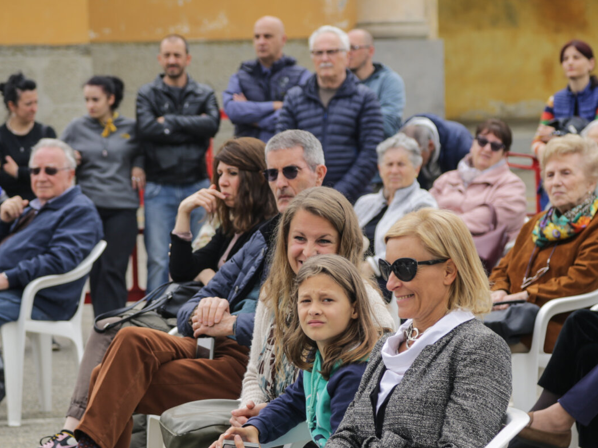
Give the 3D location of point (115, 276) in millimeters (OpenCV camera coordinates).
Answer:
(-1209, 346, 15993)

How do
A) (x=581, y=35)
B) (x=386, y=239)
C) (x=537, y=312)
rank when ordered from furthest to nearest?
(x=581, y=35)
(x=537, y=312)
(x=386, y=239)

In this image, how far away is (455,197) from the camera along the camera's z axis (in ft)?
44.5

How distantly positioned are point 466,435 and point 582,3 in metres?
28.1

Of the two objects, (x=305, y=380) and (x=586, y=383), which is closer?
(x=305, y=380)

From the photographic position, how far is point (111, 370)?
8311 millimetres

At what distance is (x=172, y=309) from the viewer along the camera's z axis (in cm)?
991

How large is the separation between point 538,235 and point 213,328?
239 cm

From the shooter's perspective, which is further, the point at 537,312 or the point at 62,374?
the point at 62,374

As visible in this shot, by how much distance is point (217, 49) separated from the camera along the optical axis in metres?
26.7

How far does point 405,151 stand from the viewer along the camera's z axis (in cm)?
1270

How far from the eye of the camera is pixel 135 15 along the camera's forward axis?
27.0 metres

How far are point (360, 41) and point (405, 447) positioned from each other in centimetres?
1010

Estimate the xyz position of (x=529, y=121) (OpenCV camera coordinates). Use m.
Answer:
(3.16, -1.40, 33.41)

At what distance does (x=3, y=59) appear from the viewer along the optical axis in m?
23.5

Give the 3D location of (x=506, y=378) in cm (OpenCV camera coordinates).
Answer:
(53, 40, 624)

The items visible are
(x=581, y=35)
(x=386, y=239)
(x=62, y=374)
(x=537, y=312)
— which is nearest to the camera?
(x=386, y=239)

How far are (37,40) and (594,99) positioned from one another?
9.43 meters

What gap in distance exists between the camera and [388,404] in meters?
6.32

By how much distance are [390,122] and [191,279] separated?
5.71 m

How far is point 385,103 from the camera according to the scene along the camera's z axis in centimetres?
1601

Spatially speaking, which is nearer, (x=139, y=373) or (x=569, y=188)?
(x=139, y=373)

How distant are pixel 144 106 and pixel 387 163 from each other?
3.90 m
